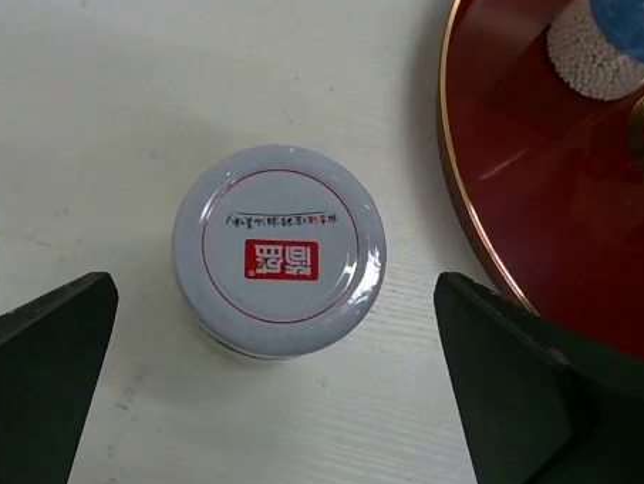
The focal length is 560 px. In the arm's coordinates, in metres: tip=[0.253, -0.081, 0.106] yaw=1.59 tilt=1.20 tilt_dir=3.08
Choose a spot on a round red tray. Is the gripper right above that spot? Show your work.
Round red tray: pixel (609, 212)
Going straight down, the gripper lands at: (273, 286)
Gap right in the picture ≈ 0.185 m
Gap up in the picture ≈ 0.059 m
Picture right, in the arm's axes = (cos(yaw), sin(yaw)) = (cos(1.59), sin(1.59)) = (-0.019, 1.000)
Picture up, in the arm's axes = (-sin(yaw), cos(yaw)) = (-1.000, -0.019)
Move = gap right · picture right + gap up · picture up = 0.185 · (-0.019, 1.000) + 0.059 · (-1.000, -0.019) = (-0.063, 0.184) m
Goal = tip + move = (0.253, -0.081) + (-0.063, 0.184) = (0.190, 0.103) m
Distance to move = √((-0.063)² + 0.184²) = 0.194 m
Lined up (within 0.02 m)? 0.194 ≥ 0.02, so no
